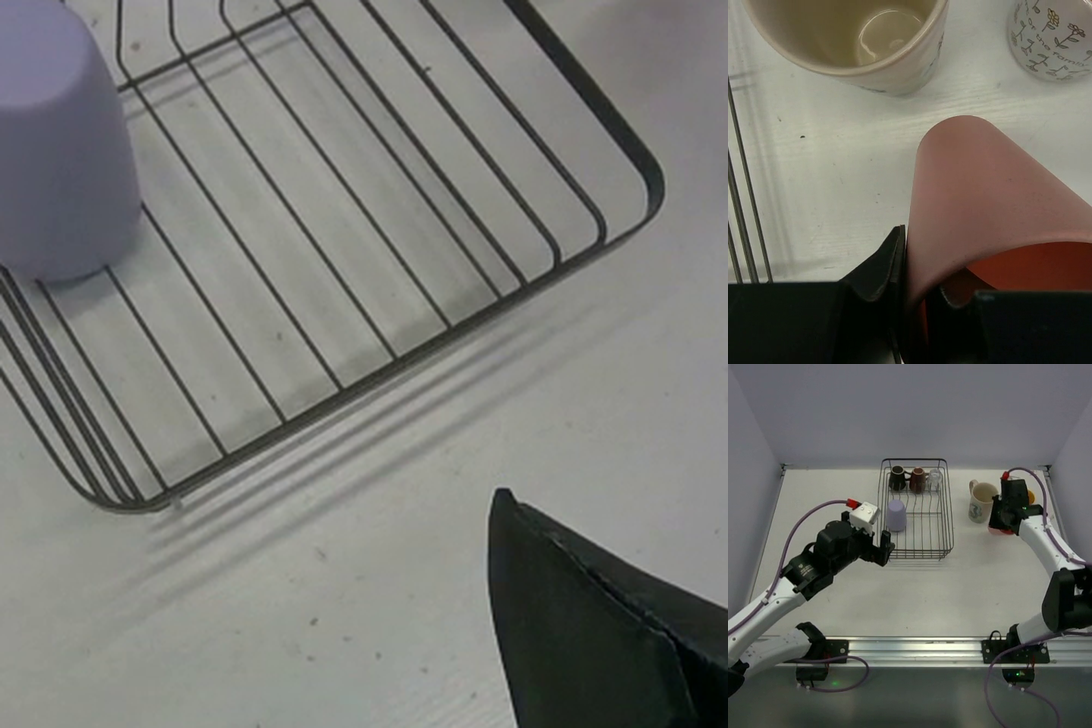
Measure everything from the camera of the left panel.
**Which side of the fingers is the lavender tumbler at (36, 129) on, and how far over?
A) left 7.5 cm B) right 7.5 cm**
A

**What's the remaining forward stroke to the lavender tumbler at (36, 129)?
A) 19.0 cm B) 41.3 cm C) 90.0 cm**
A

